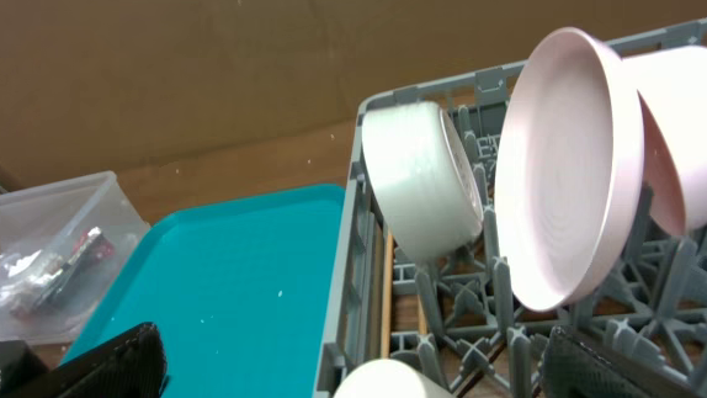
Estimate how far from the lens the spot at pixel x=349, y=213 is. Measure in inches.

I'd say 12.8 inches.

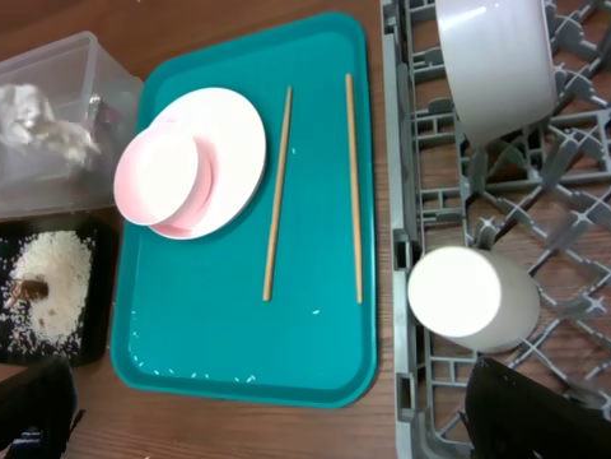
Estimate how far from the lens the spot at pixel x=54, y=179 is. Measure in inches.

I'd say 17.6 inches.

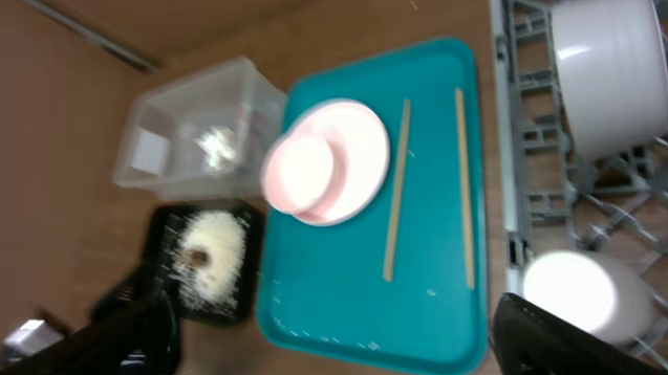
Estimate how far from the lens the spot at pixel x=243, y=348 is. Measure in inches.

I'd say 19.6 inches.

